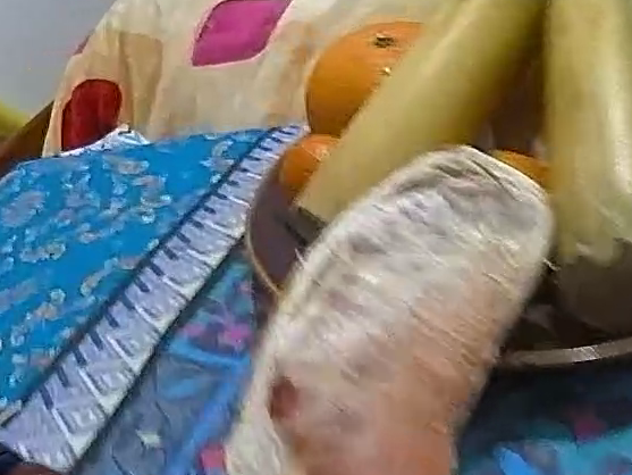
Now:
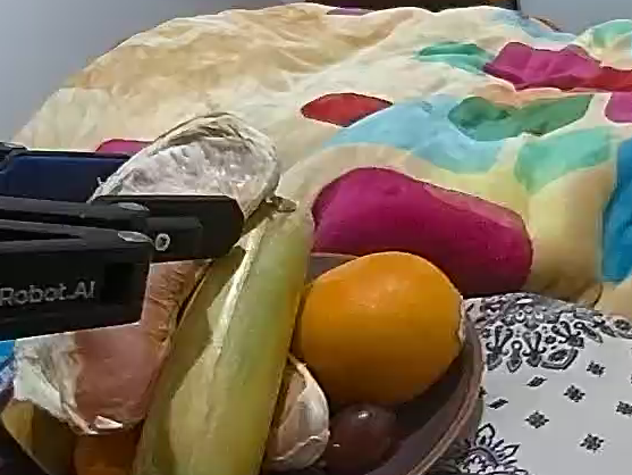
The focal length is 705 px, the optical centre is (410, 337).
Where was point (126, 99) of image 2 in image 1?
out of view
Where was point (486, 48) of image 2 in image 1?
out of view
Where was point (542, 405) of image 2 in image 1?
out of view
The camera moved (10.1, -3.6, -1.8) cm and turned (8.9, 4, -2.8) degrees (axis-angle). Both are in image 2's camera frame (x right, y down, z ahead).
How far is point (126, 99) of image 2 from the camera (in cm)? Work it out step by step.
Same point in image 1: out of view, so can't triangulate
Depth ≈ 70.6 cm
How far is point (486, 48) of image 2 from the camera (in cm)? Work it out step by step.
Same point in image 1: out of view, so can't triangulate
Depth ≈ 87.8 cm
